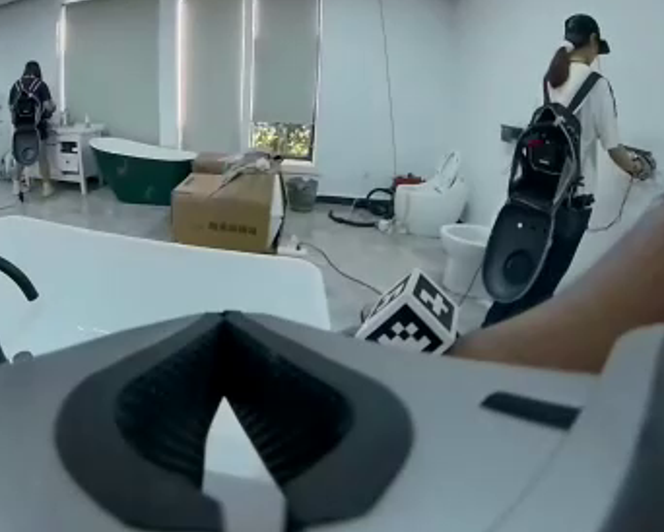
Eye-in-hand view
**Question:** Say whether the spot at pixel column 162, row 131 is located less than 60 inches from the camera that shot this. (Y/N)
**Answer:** N

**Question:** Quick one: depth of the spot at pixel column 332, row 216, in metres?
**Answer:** 3.156 metres

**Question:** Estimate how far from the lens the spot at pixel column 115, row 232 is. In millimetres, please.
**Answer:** 2048 millimetres

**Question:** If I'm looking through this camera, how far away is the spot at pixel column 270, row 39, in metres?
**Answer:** 2.589 metres

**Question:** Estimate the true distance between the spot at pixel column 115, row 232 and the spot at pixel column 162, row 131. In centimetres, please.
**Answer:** 150.8 centimetres

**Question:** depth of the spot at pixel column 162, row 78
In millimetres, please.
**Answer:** 2435 millimetres

